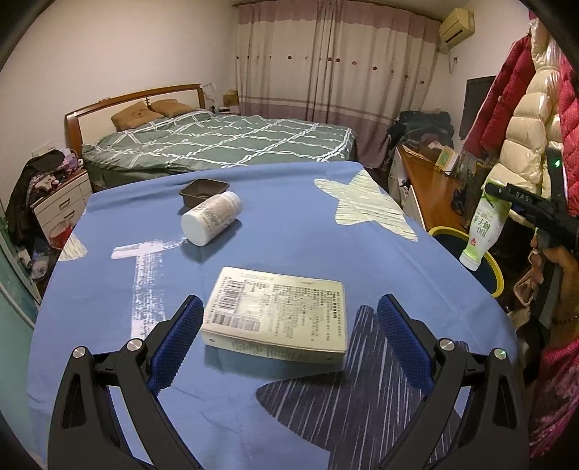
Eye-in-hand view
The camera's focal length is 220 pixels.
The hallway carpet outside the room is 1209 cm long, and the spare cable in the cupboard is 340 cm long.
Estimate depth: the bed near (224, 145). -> 124.9 centimeters
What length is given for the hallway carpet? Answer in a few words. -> 1209 cm
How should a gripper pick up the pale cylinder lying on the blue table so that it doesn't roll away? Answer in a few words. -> Grip it gently across its curved sides
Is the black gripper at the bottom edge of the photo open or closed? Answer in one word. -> Open
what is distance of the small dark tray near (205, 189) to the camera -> 35.3 centimeters
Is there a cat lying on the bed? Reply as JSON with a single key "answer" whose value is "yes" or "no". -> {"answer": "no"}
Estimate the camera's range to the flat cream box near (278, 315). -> 17.1 centimeters
